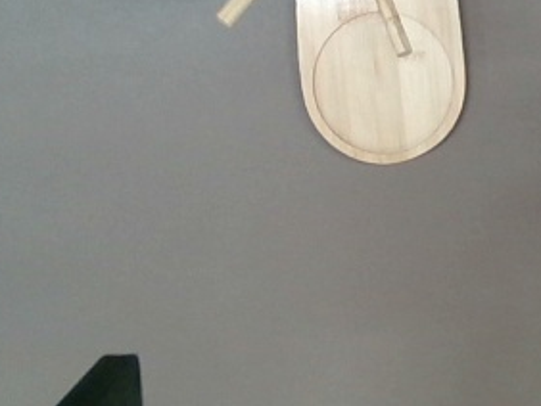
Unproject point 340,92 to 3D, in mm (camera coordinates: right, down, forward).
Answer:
(59, -93, 619)

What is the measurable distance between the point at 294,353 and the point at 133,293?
155 millimetres

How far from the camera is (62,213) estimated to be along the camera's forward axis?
2.320ft

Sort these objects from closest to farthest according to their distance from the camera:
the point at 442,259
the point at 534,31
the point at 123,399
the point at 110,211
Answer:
the point at 123,399 < the point at 534,31 < the point at 442,259 < the point at 110,211

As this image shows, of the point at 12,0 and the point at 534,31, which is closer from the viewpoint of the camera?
the point at 534,31

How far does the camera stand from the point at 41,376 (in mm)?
752

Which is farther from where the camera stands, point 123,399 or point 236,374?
point 236,374

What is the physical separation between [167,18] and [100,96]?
3.61 inches

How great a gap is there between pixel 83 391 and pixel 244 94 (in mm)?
517

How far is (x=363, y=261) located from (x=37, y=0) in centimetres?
35.9

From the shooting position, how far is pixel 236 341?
2.310 feet

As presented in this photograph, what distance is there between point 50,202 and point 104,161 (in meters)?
0.063

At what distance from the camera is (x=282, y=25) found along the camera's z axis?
0.624 m

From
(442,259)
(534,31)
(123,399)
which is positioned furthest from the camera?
(442,259)

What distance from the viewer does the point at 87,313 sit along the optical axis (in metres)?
0.727

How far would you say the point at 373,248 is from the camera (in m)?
0.656

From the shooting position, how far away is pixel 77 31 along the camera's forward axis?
0.662 meters

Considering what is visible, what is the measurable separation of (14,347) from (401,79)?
435mm

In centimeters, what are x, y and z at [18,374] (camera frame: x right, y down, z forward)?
(-22.7, 15.5, 75.6)

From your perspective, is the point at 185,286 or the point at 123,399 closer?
the point at 123,399

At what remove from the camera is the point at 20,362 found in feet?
2.470

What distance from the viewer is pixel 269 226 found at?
0.671m

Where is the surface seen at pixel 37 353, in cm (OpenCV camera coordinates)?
(-20.8, 13.5, 74.7)
